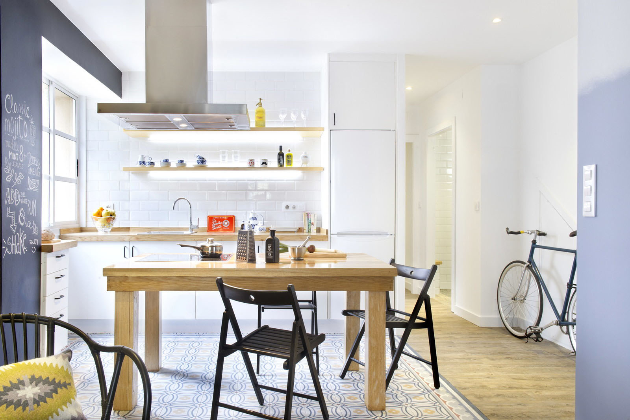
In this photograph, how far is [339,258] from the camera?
279 cm

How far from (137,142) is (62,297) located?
1998mm

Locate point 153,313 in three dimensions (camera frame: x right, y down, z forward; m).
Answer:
(-1.21, 0.78, 2.99)

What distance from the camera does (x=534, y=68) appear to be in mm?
4191

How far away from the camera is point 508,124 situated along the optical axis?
438 centimetres

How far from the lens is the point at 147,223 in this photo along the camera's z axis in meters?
4.64

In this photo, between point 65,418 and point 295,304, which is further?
point 295,304

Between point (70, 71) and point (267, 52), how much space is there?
1860mm

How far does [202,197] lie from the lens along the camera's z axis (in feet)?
15.3

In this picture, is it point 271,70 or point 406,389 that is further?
point 271,70

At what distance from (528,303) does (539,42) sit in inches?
102

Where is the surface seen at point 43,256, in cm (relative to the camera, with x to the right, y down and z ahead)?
(-205, 35, 302)

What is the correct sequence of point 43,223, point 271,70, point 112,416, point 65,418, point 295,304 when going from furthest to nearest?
1. point 271,70
2. point 43,223
3. point 112,416
4. point 295,304
5. point 65,418

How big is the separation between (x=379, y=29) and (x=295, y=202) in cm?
206

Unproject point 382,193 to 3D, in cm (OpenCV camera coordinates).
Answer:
(70, -18, 416)

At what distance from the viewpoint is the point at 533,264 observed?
3.87 metres

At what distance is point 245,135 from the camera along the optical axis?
4.62 meters

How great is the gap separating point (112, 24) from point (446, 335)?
4.26 m

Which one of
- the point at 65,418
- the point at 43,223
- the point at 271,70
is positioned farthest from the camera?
the point at 271,70

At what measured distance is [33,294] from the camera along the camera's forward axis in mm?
2908

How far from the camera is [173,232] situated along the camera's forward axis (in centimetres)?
436

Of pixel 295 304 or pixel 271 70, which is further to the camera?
pixel 271 70

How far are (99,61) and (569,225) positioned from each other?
189 inches
